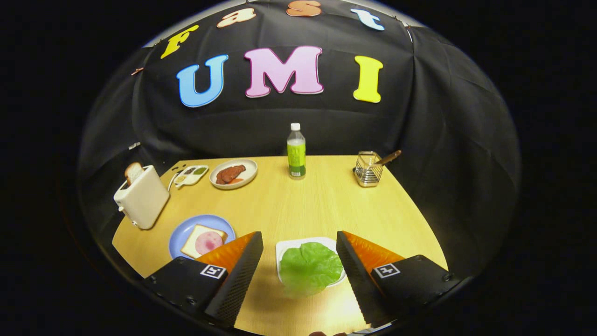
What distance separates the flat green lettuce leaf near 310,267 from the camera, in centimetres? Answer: 23.8 centimetres, roughly.
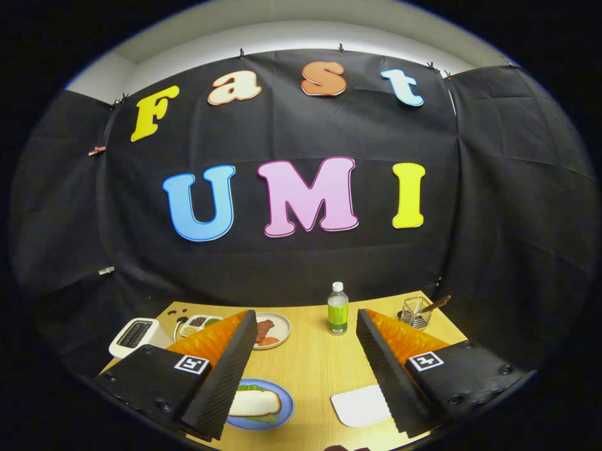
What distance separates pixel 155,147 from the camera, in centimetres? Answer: 67.5 centimetres, roughly.
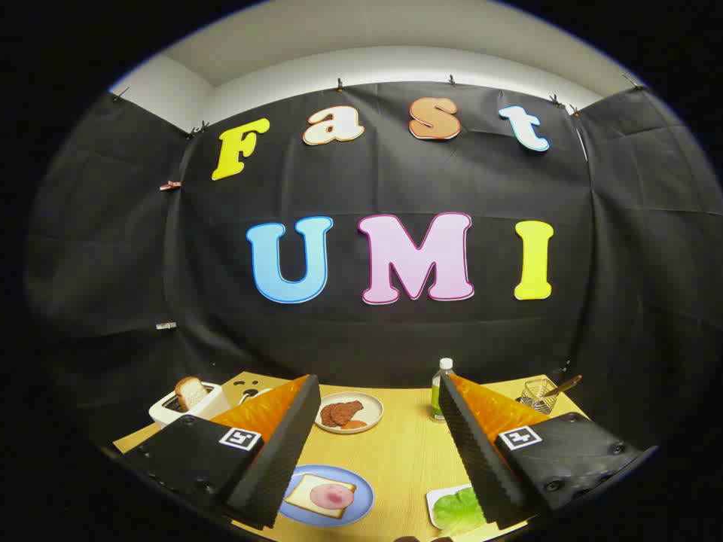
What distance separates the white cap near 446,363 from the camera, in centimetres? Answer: 47.2 centimetres, roughly.
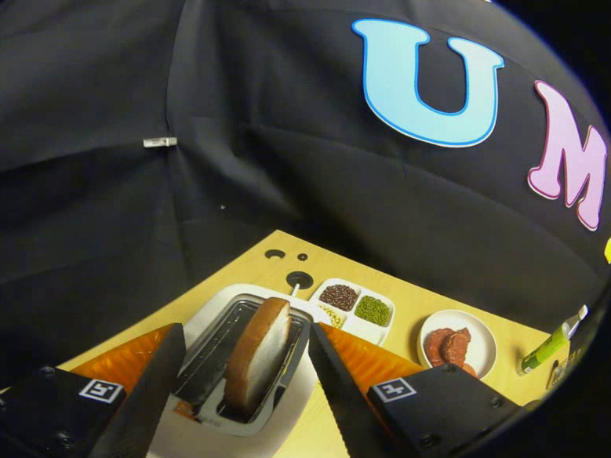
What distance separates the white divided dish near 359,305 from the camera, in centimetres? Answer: 43.1 centimetres, roughly.
